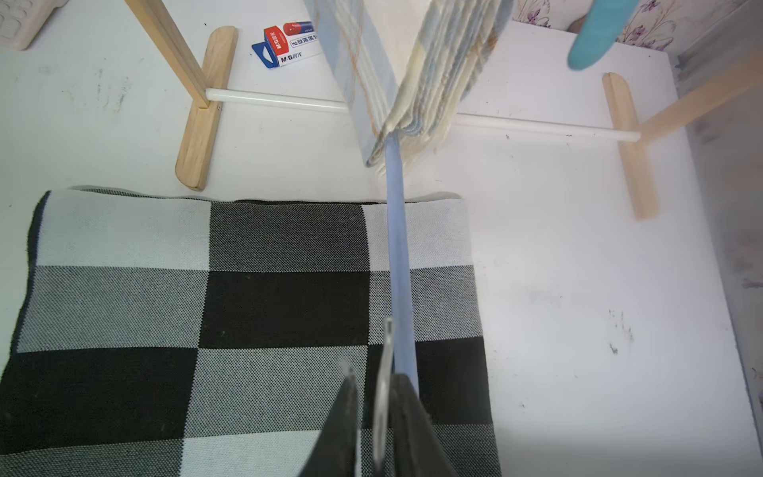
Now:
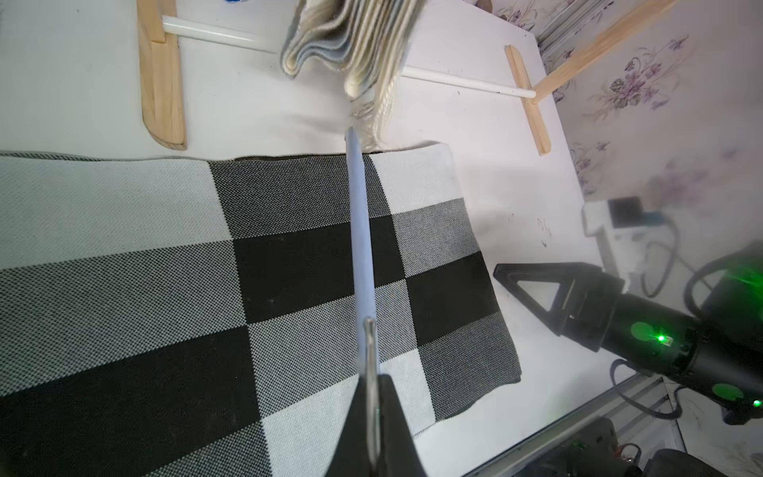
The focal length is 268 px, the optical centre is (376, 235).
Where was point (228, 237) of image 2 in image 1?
[206, 268]
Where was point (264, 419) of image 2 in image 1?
[186, 439]
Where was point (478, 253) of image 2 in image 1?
[478, 338]
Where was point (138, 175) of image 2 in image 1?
[160, 210]
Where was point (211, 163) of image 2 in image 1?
[213, 204]
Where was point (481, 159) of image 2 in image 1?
[523, 219]
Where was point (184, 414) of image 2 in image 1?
[131, 408]
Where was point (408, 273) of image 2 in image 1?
[372, 340]
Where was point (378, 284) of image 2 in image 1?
[333, 343]
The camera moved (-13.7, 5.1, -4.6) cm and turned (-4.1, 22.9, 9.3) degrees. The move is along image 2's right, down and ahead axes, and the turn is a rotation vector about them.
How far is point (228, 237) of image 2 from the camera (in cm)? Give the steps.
Match in image 1: (206, 268)
Lens distortion: small
With the camera's turn undone = (206, 268) rotated by (4.1, -22.9, -9.3) degrees = (6, 310)
Shift in x = 6 - 228 = -222 px
Pixels from centre = 6 - 376 = -370 px
Depth = (focal length · move right - pixels from centre · move ahead) / shift = (268 · (-13.7) - (-370) · (-4.6)) / (-222) = (-3671.6 - 1702) / (-222) = -5373.6 / (-222) = 24.2 cm
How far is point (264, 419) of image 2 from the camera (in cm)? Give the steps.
Match in image 1: (186, 439)
Lens distortion: small, but non-square pixels can throw off triangulation
Depth ≈ 22.3 cm
